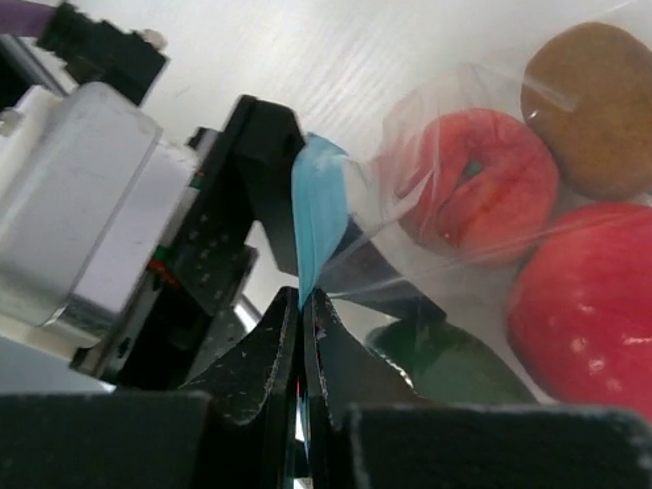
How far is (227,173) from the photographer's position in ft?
0.500

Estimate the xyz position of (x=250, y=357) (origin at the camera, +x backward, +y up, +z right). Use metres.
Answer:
(-0.093, -0.020, -0.013)

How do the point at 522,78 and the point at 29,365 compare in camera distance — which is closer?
the point at 522,78

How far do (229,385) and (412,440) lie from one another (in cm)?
5.2

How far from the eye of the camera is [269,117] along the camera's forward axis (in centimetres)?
15.3

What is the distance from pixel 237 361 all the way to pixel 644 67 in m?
0.211

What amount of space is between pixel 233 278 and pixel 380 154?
12.3 centimetres

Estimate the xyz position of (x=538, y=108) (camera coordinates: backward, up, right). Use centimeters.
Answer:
(-23.5, 6.2, 9.7)

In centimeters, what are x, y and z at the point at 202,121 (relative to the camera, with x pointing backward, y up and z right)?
(-32.2, 7.8, -7.8)

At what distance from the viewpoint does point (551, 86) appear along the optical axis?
0.763ft

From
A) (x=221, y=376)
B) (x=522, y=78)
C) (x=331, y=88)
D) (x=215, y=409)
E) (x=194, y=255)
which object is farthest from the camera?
(x=331, y=88)

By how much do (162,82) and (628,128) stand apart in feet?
0.889

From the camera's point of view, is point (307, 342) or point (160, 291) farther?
point (160, 291)

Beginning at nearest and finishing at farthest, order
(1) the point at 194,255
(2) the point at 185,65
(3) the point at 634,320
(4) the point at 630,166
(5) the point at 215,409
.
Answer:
(5) the point at 215,409 → (1) the point at 194,255 → (3) the point at 634,320 → (4) the point at 630,166 → (2) the point at 185,65

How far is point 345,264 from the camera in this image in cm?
19.6

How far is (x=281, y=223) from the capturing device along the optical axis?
0.602 ft

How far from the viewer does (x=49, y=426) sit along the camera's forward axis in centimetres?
3.3

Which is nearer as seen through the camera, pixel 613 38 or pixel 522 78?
pixel 613 38

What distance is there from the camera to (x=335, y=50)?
28.0 centimetres

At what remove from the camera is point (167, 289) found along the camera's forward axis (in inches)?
6.00

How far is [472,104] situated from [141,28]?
0.233 meters

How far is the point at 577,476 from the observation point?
1.26 inches

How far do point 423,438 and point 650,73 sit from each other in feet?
0.762
